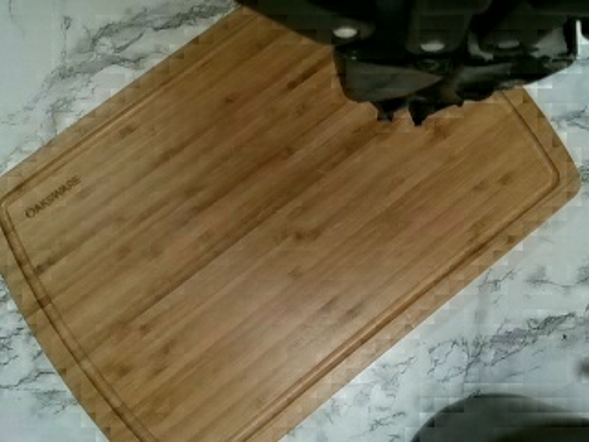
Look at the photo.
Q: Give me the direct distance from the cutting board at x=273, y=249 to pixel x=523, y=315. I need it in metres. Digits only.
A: 0.201
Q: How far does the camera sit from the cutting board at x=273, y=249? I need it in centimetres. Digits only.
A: 44.1
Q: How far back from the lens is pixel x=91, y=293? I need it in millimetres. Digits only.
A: 440
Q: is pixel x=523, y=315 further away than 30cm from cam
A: yes
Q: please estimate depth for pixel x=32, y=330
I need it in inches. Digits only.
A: 17.2
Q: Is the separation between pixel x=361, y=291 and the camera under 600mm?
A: yes
